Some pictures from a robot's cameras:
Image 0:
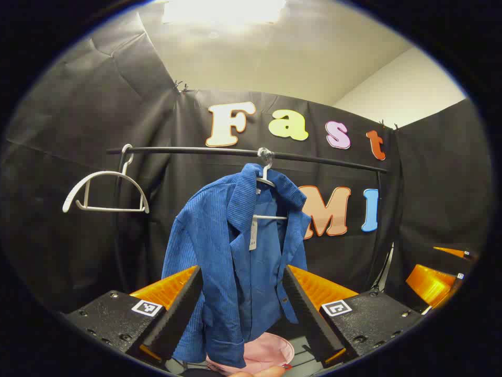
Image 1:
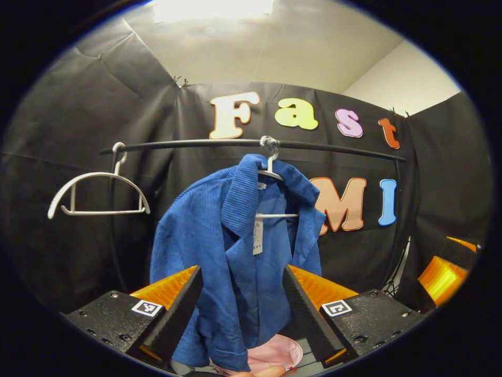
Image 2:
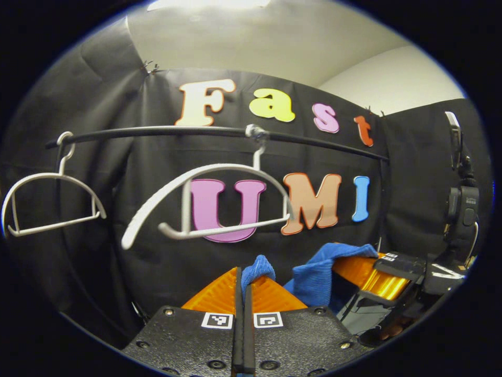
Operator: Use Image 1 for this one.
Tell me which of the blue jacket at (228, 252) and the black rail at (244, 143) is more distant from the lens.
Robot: The farther one is the black rail.
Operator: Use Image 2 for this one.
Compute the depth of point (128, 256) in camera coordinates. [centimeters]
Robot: It's about 49.5cm away.
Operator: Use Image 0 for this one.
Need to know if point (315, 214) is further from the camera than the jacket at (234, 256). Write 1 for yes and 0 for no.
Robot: 1
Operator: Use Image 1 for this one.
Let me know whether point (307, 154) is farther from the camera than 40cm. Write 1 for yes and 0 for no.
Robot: 1
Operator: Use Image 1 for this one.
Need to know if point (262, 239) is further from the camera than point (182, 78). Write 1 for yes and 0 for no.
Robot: 0
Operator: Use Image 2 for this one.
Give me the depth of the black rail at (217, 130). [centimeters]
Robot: I'd estimate 25.2cm.
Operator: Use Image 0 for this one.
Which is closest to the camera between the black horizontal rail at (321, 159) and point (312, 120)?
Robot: Pretty sure it's the black horizontal rail at (321, 159).
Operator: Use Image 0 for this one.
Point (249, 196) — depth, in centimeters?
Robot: Depth: 28.1cm.
